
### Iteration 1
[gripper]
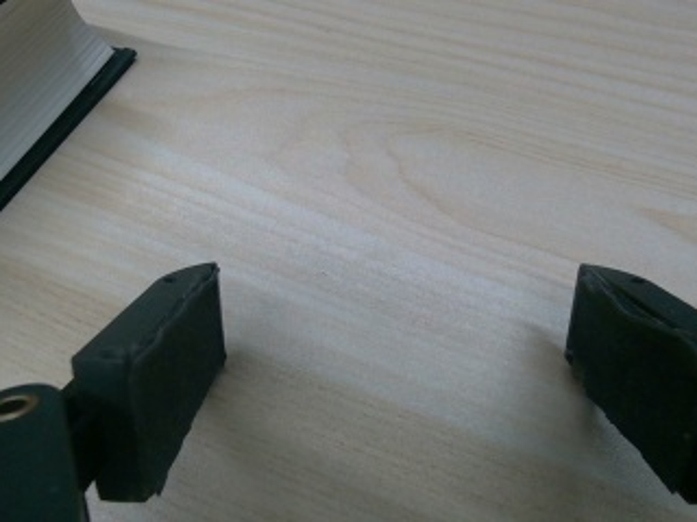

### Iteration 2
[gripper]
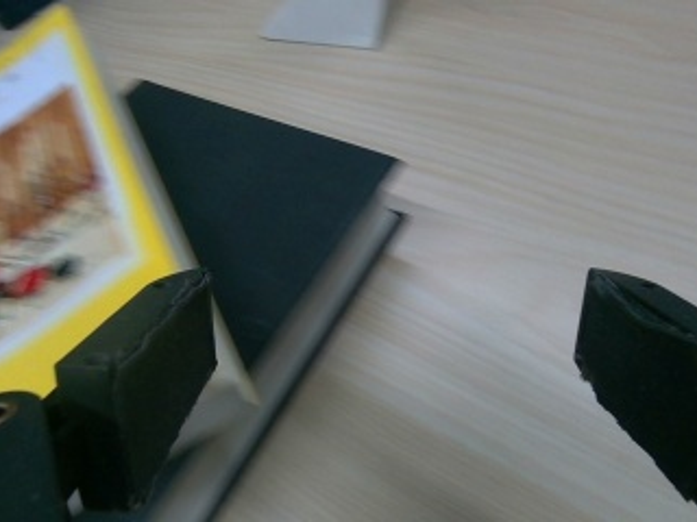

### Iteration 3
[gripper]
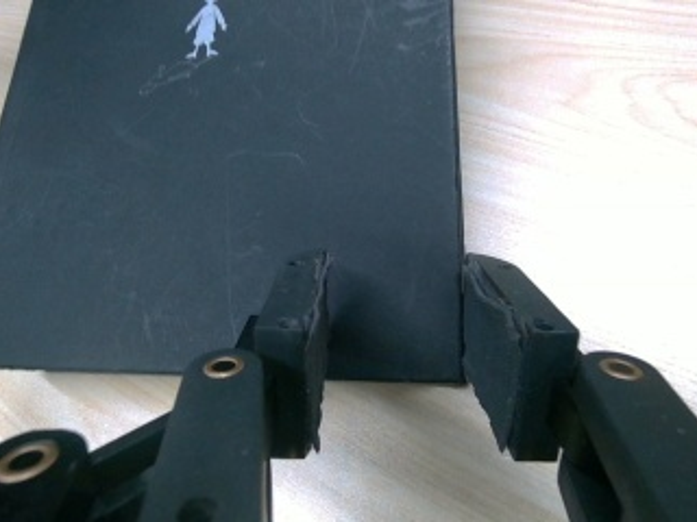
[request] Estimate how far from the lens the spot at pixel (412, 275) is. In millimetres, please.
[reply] About 121 millimeters.
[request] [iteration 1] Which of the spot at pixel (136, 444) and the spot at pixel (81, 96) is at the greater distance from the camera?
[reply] The spot at pixel (81, 96).
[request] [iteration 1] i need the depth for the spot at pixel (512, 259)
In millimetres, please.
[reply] About 115 millimeters.
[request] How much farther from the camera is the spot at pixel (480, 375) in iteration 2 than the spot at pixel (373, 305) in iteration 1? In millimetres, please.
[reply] 55 millimeters.
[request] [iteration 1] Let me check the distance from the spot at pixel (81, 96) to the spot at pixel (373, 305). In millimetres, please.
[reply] About 109 millimeters.
